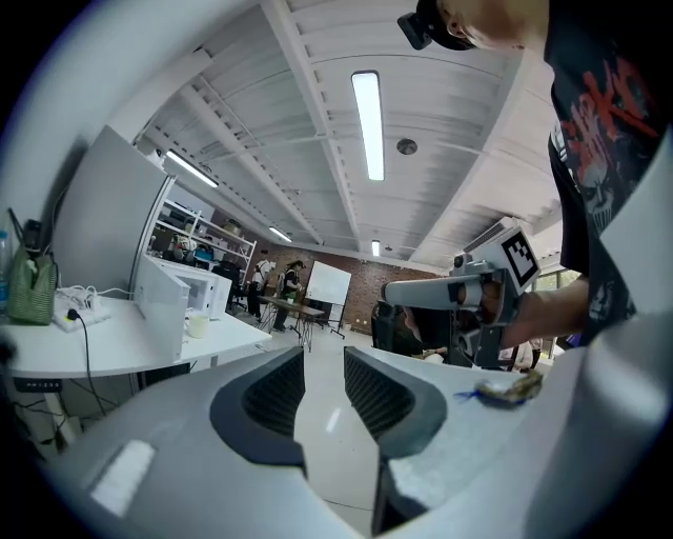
The distance separating pixel 255,212 and the cup @ 196,324 is roughly 486 cm.
When pixel 270,175 and pixel 313,315 are compared by camera distance, the farther is pixel 270,175.
The depth of pixel 220,176 minus the depth of the microwave @ 196,288 comes out to 221 cm.
The nearer to the camera, of the cup @ 196,324 and pixel 321,211, is the cup @ 196,324.
Pixel 401,175 appears at a camera distance of 202 cm.
